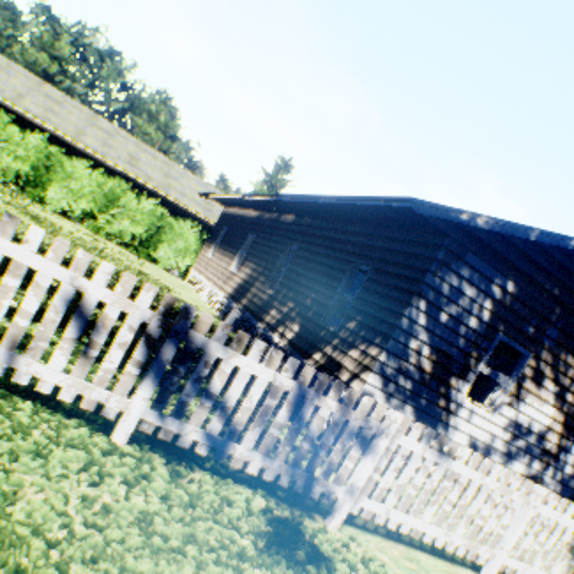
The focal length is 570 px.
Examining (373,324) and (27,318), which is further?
(373,324)

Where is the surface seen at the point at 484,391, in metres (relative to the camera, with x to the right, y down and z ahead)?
(7.81, 4.13, 21.43)

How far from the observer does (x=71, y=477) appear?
4.13 metres

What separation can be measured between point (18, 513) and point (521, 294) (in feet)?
32.5

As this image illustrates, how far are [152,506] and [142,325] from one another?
7651mm

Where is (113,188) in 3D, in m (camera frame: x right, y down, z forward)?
(-8.27, -4.56, 28.92)

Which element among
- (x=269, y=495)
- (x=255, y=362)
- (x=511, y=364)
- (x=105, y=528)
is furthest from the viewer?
(x=511, y=364)

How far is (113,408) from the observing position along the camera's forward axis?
5.04 metres

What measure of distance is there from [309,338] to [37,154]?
2016 cm

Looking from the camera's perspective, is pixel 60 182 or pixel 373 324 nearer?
pixel 373 324

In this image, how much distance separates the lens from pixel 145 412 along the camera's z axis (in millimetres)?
5079

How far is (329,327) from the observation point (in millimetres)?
12529

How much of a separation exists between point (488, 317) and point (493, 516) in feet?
16.3

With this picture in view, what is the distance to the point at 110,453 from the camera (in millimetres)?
4741

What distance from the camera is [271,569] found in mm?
4082

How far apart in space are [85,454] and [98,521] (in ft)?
3.17

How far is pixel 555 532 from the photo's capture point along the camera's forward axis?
6.90 metres

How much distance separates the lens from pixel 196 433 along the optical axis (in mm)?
5244

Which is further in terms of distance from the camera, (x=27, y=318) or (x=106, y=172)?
(x=106, y=172)

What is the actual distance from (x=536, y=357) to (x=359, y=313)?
3.76 meters

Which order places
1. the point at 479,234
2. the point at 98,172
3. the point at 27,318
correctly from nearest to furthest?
the point at 27,318 < the point at 479,234 < the point at 98,172

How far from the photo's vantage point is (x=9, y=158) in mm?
27608

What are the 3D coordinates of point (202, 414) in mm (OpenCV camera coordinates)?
(-791, 1216, 5275)
